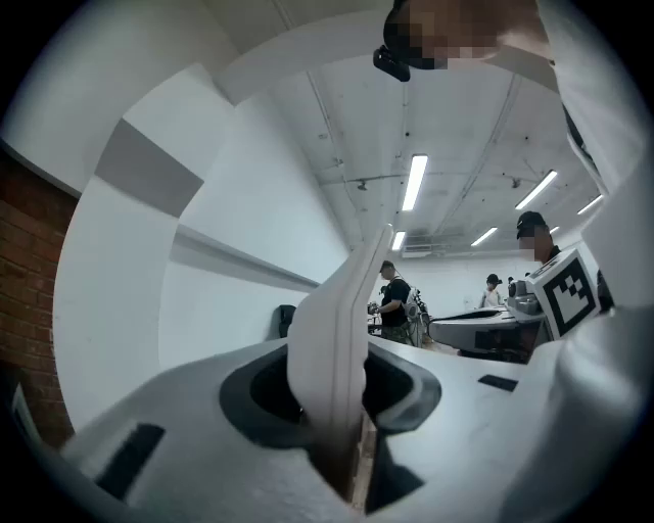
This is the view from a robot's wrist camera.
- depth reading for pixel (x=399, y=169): 2.1 m.
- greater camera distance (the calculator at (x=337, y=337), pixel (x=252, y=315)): Pixel (x=252, y=315).
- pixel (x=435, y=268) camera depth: 4.5 m.
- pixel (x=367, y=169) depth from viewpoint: 2.3 m.
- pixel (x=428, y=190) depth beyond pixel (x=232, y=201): 1.9 m.
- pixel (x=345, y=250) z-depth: 4.3 m.
